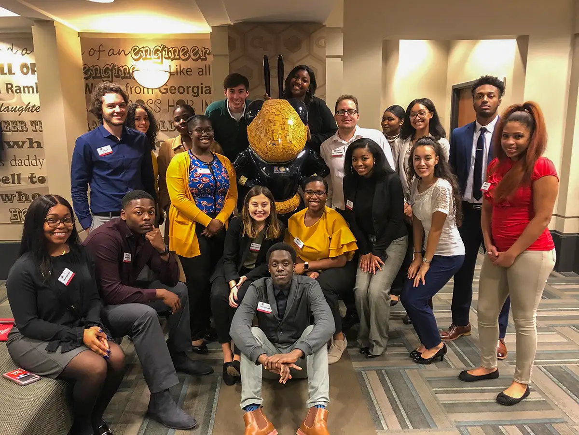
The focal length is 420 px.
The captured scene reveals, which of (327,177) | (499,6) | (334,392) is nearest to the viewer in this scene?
(334,392)

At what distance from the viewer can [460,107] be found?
235 inches

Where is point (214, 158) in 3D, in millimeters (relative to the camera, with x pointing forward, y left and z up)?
(2686, 473, 375)

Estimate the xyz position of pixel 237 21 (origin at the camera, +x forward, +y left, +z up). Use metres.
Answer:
(3.56, 0.44, 1.64)

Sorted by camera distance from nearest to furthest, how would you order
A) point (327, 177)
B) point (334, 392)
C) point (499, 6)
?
point (334, 392) < point (327, 177) < point (499, 6)

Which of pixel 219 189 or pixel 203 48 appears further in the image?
pixel 203 48

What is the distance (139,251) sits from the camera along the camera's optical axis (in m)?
2.22

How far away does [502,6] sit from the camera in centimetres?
404

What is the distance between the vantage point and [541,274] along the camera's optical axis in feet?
6.63

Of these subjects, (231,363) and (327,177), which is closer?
(231,363)

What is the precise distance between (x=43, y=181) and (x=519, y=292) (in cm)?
410

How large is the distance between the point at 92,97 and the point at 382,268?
2.03 m

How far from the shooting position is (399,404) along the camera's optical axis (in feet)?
7.25

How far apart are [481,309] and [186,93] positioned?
353cm

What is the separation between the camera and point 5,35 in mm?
3754

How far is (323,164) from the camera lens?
274 cm

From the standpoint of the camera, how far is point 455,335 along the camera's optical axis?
2891 mm

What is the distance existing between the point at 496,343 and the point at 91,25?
410cm

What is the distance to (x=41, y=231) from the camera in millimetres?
1808

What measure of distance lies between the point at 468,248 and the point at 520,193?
800 millimetres

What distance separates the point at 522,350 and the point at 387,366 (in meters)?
0.76

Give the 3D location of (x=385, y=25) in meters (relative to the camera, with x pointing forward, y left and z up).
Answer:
(4.11, -0.93, 1.86)
